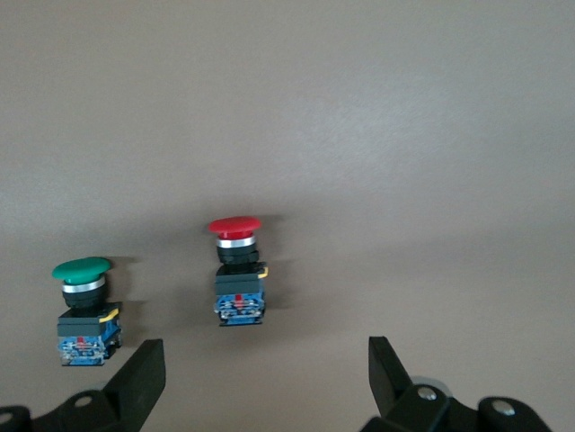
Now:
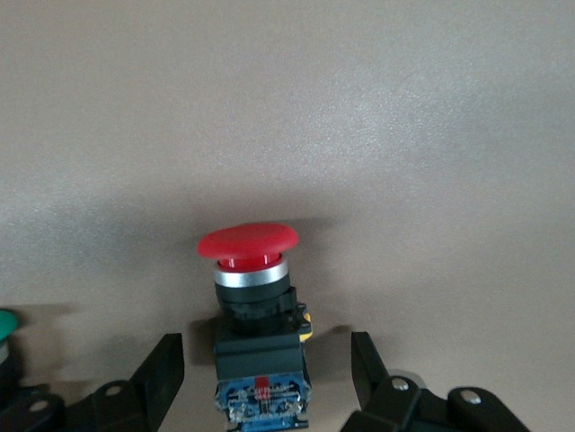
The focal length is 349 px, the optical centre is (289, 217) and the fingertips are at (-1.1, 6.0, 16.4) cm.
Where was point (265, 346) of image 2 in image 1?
[240, 279]
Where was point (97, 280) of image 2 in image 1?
[151, 245]
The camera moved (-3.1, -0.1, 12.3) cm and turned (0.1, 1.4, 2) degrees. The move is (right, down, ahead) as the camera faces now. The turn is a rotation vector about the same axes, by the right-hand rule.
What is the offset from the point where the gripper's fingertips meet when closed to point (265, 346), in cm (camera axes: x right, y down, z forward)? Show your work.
In image 1: (240, 279)
Lens distortion: small
Without the rotation = (240, 279) rotated by (-0.1, -1.4, -2) degrees = (233, 282)
Disparity in y = 282 − 346 = -64 px
Pixels from centre = 282 − 217 = 65 px
Depth = (focal length × move down − pixels from centre × move ahead) / disparity = (349 × (-0.1) − 65 × 12.3) / (-64) = (-34.9 − 799.5) / (-64) = -834.4 / (-64) = 13.0 cm
Right of the camera = (x − centre x) × depth / focal length = (265 − 289) × 13.0 / 349 = -0.9 cm
Down from the camera = (y − centre y) × depth / focal length = (346 − 217) × 13.0 / 349 = 4.8 cm
Offset = (right, down, depth) − fingertips = (-0.9, 4.8, 13.0) − (-1.1, 6.0, 16.4) = (0.2, -1.2, -3.4) cm
Between the fingers? maybe
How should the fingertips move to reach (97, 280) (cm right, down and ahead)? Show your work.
In image 1: (151, 245)
Lens distortion: small
Without the rotation = (151, 245) rotated by (-0.1, -1.4, -2) degrees = (142, 251)
Disparity in x = 142 − 97 = 45 px
Pixels from centre = 142 − 289 = -147 px
Depth = (focal length × move right − pixels from centre × move ahead) / disparity = (349 × (-3.1) − (-147) × 12.3) / 45 = (-1081.9 − (-1808.1)) / 45 = 726.2 / 45 = 16.1 cm
Right of the camera = (x − centre x) × depth / focal length = (97 − 289) × 16.1 / 349 = -8.9 cm
Down from the camera = (y − centre y) × depth / focal length = (280 − 217) × 16.1 / 349 = 2.9 cm
Offset = (right, down, depth) − fingertips = (-8.9, 2.9, 16.1) − (-1.1, 6.0, 16.4) = (-7.8, -3.1, -0.3) cm
Between the fingers? no
